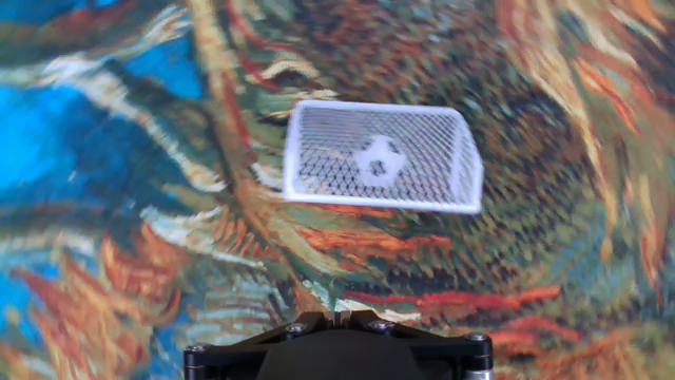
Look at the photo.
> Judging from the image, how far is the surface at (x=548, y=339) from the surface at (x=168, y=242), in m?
0.279 m
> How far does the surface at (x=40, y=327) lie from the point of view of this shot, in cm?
33.8 cm
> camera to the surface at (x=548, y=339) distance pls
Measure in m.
0.344 m
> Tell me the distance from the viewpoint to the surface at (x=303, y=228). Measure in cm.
33.3 cm
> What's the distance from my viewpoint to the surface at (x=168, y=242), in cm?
33.3 cm
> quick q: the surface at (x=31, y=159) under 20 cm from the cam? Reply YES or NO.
NO
